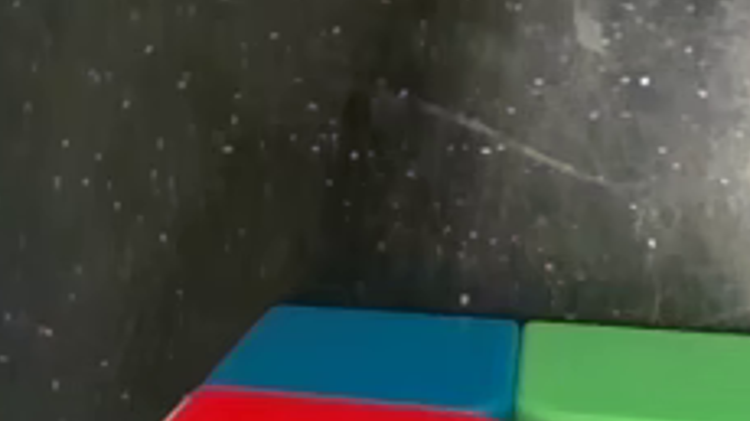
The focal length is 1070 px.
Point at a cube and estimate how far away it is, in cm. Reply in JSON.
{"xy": [396, 357], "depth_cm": 9.0}
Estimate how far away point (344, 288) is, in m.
0.104
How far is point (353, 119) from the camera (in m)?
0.101
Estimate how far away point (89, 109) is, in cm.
10.5
